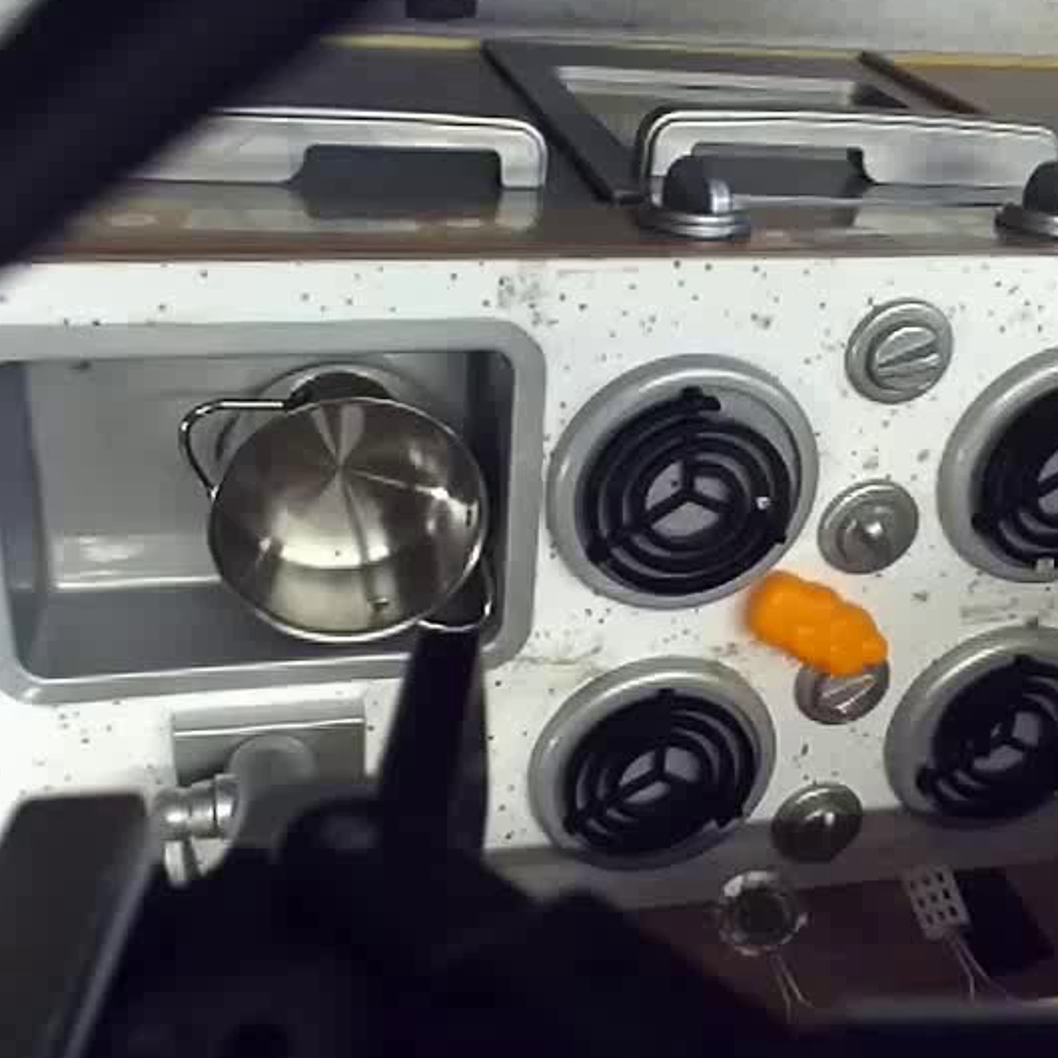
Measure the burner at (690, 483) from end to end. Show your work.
True size ~ 12.5 cm
Opposite edges: (551, 475), (810, 490)
Size in the image = sqrt((810 - 551)**2 + (490 - 475)**2) = 259 px
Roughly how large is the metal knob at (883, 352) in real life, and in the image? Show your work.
True size ~ 5.0 cm
Opposite edges: (847, 352), (951, 352)
Size in the image = 951 - 847 = 104 px
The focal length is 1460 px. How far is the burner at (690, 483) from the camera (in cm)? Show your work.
Distance from the camera = focal length * true size / size in the image = 1460 * 12.5 / 259 = 70.5 cm
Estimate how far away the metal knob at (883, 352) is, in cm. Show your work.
Distance from the camera = focal length * true size / size in the image = 1460 * 5.0 / 104 = 70.2 cm
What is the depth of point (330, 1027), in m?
0.115
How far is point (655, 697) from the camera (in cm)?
74.6
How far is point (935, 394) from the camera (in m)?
0.708
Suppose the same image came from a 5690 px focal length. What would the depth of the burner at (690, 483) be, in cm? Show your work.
Distance from the camera = focal length * true size / size in the image = 5690 * 12.5 / 259 = 274.6 cm
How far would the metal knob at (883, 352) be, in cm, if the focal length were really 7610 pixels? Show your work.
Distance from the camera = focal length * true size / size in the image = 7610 * 5.0 / 104 = 365.9 cm
